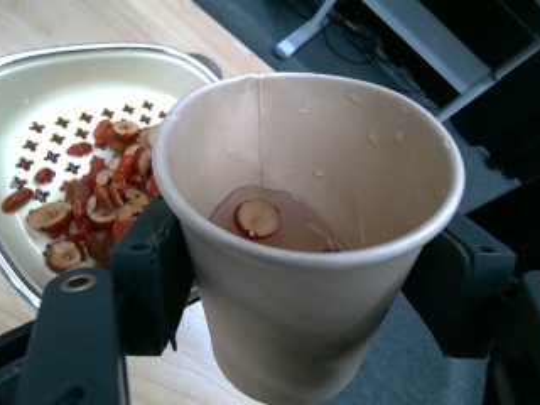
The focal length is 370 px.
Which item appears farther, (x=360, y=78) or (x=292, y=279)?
(x=360, y=78)

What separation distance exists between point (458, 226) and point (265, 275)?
0.147 feet

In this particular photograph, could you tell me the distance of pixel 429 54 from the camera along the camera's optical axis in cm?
163.5

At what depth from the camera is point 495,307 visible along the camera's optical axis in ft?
0.234

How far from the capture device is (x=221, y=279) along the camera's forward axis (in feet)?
0.229

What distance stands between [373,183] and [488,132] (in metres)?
2.161

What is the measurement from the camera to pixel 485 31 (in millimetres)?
1523

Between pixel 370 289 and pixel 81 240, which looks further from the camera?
pixel 81 240

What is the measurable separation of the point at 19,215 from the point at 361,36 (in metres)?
2.057

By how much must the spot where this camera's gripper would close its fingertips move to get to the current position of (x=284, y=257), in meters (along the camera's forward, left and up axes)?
(-0.055, 0.005, -0.002)

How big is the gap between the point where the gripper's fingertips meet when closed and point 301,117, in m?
0.033

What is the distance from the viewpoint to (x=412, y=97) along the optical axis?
1.915 metres

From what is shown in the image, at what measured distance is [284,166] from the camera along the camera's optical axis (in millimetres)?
128

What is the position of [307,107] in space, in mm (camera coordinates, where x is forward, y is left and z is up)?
(110, -11, 28)

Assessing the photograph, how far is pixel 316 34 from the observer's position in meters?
1.760

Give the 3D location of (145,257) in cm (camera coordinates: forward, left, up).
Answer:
(6.8, 2.3, -1.0)

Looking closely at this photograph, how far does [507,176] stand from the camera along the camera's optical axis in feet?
6.609

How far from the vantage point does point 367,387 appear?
1126mm

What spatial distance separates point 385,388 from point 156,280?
1.282 metres

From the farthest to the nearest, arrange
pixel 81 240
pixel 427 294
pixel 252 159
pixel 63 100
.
pixel 63 100, pixel 81 240, pixel 252 159, pixel 427 294

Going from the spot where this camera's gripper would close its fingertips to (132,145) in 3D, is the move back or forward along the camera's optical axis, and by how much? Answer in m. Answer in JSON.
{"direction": "forward", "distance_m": 0.078}

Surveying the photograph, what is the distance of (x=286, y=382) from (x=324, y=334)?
0.076 feet

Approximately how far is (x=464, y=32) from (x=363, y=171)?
180.3 cm

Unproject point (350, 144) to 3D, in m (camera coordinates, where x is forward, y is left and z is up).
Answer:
(0.111, -0.024, 0.017)

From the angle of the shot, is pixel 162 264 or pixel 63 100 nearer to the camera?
pixel 162 264

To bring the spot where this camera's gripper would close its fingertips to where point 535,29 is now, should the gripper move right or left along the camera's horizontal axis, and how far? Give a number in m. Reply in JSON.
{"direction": "right", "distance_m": 1.029}

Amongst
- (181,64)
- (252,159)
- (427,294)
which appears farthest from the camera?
(181,64)
